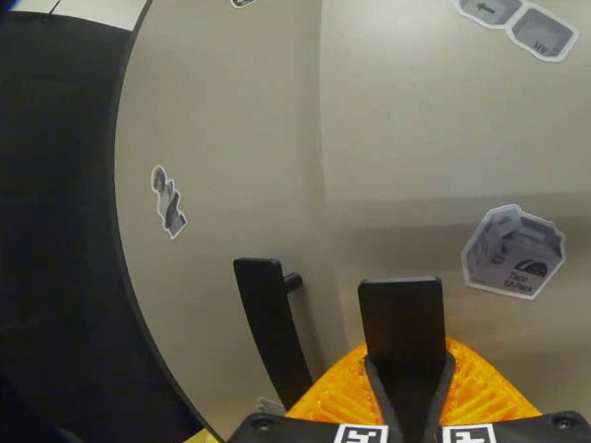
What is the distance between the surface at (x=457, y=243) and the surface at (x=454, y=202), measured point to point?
It comes to 20 millimetres.
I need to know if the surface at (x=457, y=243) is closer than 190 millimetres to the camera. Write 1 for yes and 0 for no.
1
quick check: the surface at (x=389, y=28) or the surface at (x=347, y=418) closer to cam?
That's the surface at (x=347, y=418).
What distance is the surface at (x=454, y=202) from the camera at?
About 117 millimetres.
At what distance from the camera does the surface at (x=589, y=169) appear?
Somewhere near 86 millimetres.
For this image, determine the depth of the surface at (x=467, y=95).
The camera is 107 millimetres from the surface at (x=467, y=95).
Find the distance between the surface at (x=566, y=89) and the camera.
Approximately 85 millimetres.
